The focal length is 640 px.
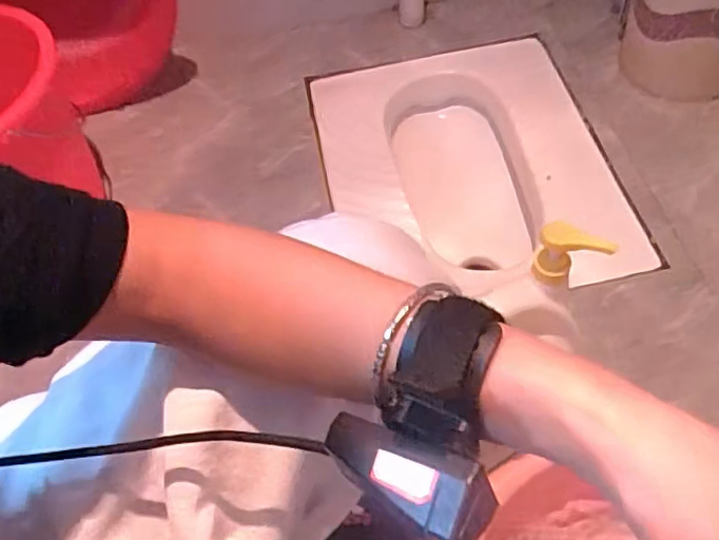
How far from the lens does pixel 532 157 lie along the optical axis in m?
1.051

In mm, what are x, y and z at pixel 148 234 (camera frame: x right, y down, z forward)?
(-97, -17, 296)

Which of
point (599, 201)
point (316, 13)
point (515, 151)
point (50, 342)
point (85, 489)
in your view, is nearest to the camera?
point (50, 342)

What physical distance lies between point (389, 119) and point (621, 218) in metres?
0.429

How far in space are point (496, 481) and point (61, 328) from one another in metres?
0.463

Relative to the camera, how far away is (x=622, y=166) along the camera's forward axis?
98.1cm

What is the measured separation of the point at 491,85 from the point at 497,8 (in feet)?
0.765

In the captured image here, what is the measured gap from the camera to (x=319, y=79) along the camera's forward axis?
1158 millimetres

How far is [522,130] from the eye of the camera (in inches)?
42.65

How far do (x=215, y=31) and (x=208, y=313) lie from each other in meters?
1.158

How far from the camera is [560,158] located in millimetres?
1027

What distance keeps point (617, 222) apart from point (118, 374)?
77.4 cm

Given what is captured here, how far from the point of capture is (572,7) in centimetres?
121.8

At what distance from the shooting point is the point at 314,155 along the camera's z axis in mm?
1088

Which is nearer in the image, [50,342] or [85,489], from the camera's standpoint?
[50,342]

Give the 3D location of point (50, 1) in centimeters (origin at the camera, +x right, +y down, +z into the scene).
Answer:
(-53.0, -46.1, 109.5)

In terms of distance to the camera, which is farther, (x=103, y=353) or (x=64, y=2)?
(x=64, y=2)

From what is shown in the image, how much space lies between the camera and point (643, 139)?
1001 millimetres

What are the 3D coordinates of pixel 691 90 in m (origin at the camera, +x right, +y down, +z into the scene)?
(0.565, -0.307, 1.058)

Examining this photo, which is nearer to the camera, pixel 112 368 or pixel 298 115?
pixel 112 368

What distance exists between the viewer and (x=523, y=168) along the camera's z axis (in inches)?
41.82

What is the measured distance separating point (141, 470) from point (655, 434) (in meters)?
0.270

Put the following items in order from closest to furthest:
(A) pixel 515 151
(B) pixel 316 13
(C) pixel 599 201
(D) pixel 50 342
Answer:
(D) pixel 50 342, (C) pixel 599 201, (A) pixel 515 151, (B) pixel 316 13
